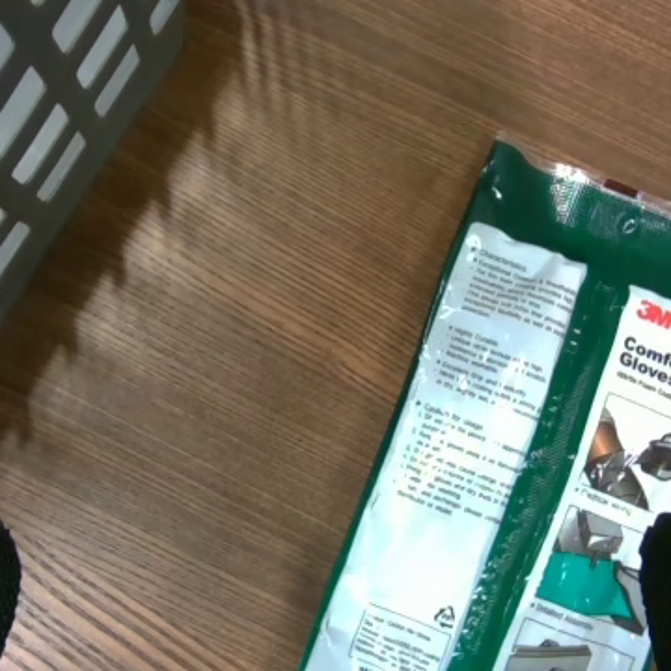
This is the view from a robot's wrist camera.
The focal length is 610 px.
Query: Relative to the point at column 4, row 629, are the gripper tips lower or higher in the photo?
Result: In the photo, the gripper tips appear higher than the point at column 4, row 629.
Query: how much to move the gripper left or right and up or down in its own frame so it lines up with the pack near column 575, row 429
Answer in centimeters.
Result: The gripper should go 9.6 centimeters to the right and 6.6 centimeters down.
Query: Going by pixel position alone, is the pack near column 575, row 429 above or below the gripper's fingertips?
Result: In the 2D image, the pack near column 575, row 429 is above the gripper's fingertips.
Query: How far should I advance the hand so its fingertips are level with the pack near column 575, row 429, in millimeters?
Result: Close to 128 millimeters.
